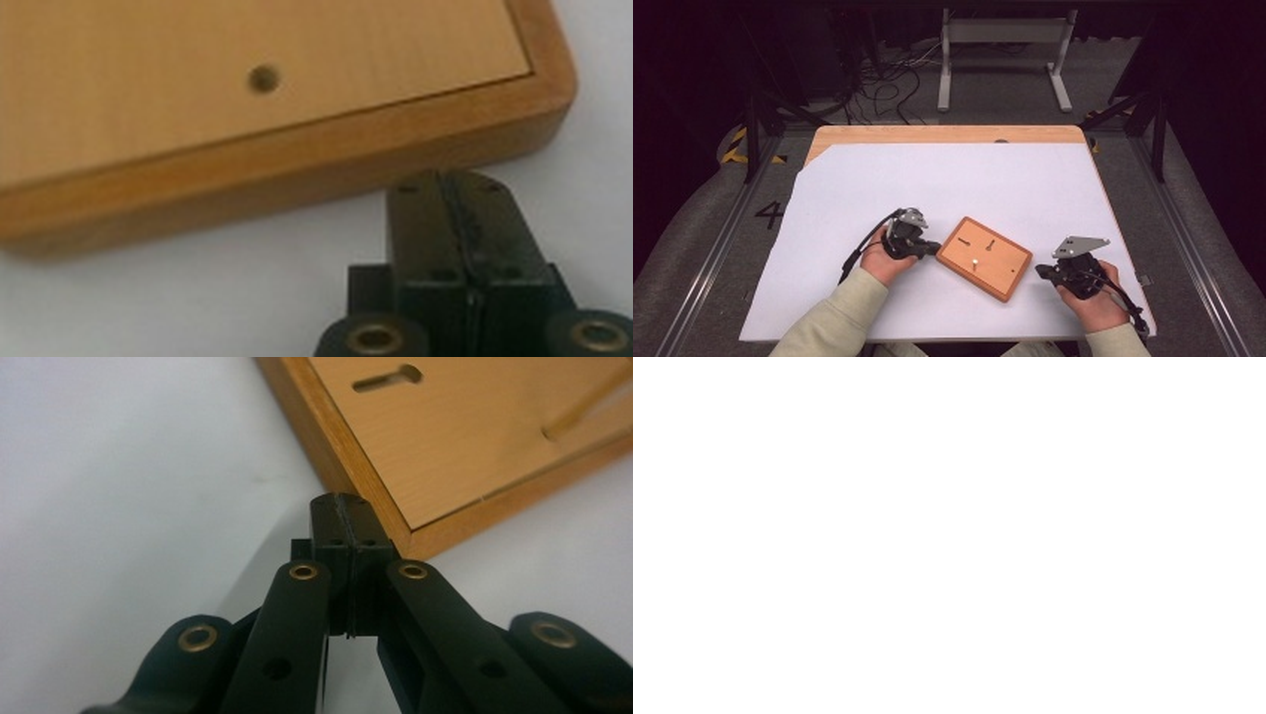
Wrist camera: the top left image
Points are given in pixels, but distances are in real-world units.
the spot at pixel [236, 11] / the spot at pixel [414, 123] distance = 5cm
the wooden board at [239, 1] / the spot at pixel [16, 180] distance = 6cm
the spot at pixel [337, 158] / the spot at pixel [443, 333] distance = 6cm
